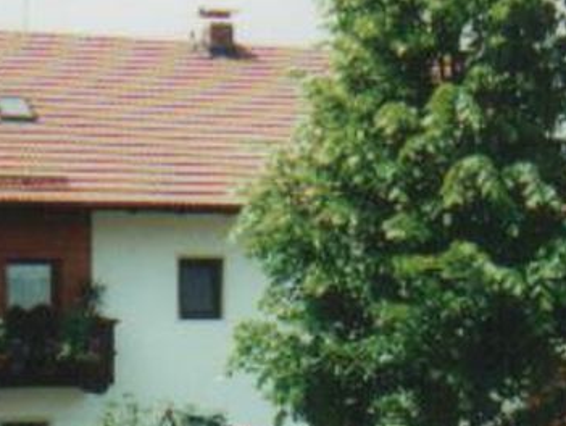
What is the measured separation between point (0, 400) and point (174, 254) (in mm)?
3134

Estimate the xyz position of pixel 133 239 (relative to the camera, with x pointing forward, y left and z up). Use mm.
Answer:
(18863, 2029, -360)

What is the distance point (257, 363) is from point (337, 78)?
3056 millimetres

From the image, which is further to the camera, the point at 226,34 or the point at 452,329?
the point at 226,34

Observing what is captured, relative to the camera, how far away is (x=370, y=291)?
13963 mm

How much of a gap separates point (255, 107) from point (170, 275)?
2.78 m

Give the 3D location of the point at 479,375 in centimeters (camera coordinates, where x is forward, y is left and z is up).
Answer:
(1393, -195, -161)

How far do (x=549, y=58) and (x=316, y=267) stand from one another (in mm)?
3108

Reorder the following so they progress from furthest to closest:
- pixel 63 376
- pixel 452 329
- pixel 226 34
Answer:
pixel 226 34
pixel 63 376
pixel 452 329

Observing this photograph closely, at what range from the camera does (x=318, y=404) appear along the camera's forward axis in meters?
14.3

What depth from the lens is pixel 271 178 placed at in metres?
14.4

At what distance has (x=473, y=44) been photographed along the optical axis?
14.1 meters

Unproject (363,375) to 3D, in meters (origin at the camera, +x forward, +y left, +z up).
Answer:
(14.16, -0.82, -1.64)

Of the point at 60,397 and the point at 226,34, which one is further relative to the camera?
the point at 226,34

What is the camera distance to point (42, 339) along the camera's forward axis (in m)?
17.6

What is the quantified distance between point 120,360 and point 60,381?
0.93 metres

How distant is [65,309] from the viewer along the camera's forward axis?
18.2 meters

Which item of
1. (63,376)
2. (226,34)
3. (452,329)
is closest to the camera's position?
(452,329)

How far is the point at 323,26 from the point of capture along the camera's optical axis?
1461cm

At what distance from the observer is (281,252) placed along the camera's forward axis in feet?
47.0

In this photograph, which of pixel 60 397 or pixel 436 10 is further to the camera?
pixel 60 397

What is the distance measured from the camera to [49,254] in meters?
18.4

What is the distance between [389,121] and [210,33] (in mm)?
7615
